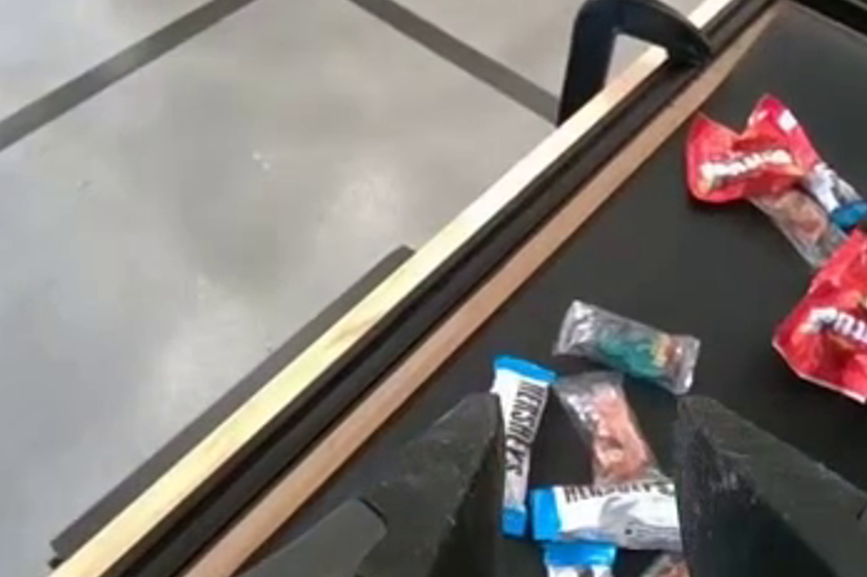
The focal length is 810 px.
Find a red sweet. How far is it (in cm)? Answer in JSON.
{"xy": [743, 166], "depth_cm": 51.4}
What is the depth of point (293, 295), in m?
1.49
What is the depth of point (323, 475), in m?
0.40
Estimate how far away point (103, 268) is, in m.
1.50
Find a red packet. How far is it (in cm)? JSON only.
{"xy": [843, 343], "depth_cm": 44.2}
